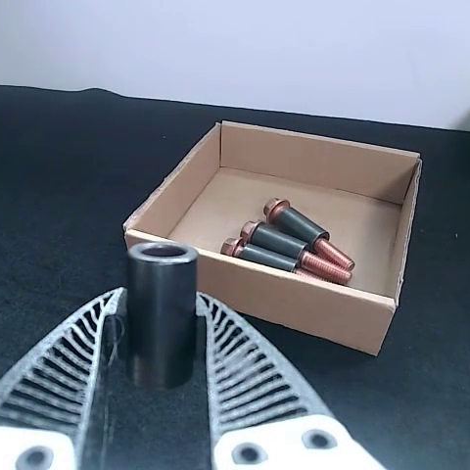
Which direction, right or left, would you tug the sleeve at (163,312) to get it nearer the middle of the image?
Answer: right
Hooking the sleeve at (163,312) and towing it rightward across the picture would take it which way, toward the centre or away from the centre?
Answer: toward the centre
